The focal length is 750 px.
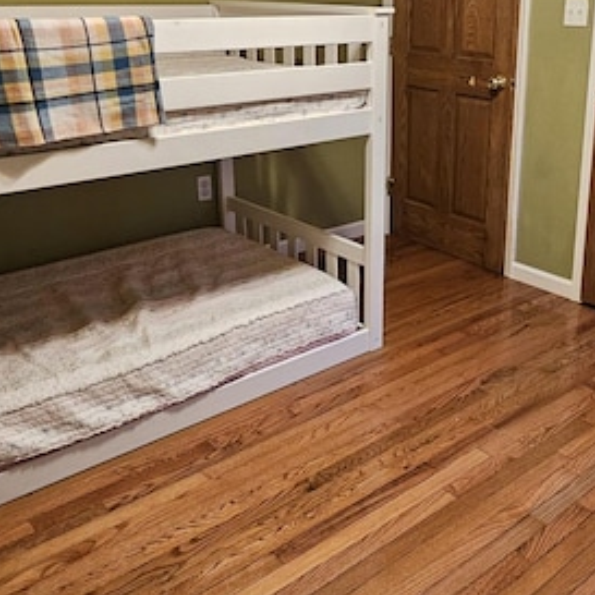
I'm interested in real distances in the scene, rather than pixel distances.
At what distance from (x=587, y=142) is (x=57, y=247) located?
220cm

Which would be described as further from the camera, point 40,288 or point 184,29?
point 40,288

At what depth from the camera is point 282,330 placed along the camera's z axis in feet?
8.50

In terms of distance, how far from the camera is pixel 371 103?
102 inches

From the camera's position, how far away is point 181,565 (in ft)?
6.30

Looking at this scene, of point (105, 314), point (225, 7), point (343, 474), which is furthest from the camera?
point (225, 7)

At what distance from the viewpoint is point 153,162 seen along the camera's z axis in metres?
2.18

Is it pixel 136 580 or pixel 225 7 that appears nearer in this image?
pixel 136 580

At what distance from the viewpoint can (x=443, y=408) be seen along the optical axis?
2482mm

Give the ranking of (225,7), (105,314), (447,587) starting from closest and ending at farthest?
(447,587) < (105,314) < (225,7)

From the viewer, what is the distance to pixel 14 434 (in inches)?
84.1

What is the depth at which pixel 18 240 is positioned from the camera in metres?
3.03

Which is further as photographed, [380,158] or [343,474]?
[380,158]

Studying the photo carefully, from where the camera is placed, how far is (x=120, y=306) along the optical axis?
8.86ft

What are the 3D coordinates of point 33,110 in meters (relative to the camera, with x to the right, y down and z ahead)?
(-0.64, -0.48, 1.92)

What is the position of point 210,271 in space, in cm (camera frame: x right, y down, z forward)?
(-31, -11, 291)

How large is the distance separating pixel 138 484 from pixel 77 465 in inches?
7.6

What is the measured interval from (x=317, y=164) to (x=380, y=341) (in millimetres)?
1177

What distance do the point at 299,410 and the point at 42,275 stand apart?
1.13 metres

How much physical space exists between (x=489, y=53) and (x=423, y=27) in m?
0.43

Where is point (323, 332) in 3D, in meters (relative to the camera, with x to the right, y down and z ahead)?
(0.11, 0.11, 2.71)

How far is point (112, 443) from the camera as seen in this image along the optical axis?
232 centimetres

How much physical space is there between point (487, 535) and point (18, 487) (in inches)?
49.3
